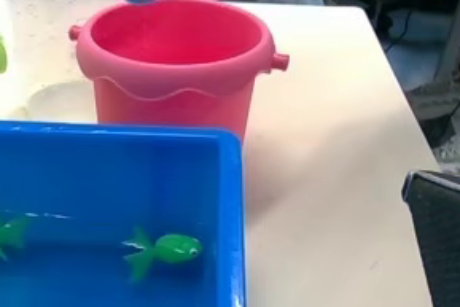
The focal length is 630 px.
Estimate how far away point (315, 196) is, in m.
0.40
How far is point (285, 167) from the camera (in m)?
0.42
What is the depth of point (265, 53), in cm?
35.0
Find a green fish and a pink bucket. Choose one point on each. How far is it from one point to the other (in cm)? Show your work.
Green fish: pixel (174, 247), depth ≈ 31.7 cm
Pink bucket: pixel (202, 78), depth ≈ 32.8 cm
Gap in the image plane ≈ 8.9 cm
Depth gap = 32.8 - 31.7 = 1.1 cm
Total distance = √(gap in the image plane² + depth gap²) = √(8.9² + 1.1²) = 9.0 cm
